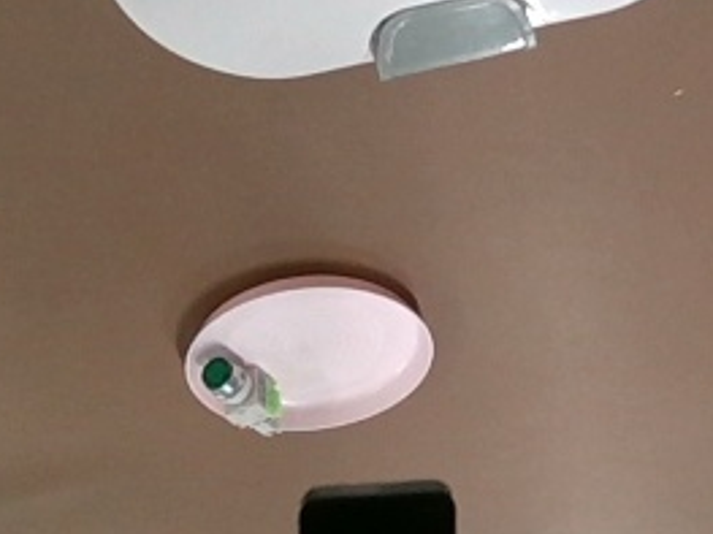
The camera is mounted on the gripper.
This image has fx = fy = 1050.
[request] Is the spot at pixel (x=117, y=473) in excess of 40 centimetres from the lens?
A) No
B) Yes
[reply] B
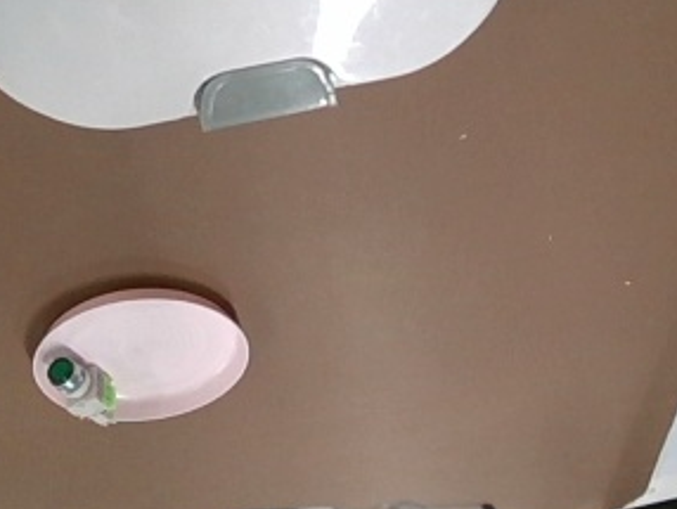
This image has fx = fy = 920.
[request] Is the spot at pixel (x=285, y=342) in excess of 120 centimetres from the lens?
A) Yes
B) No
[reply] B
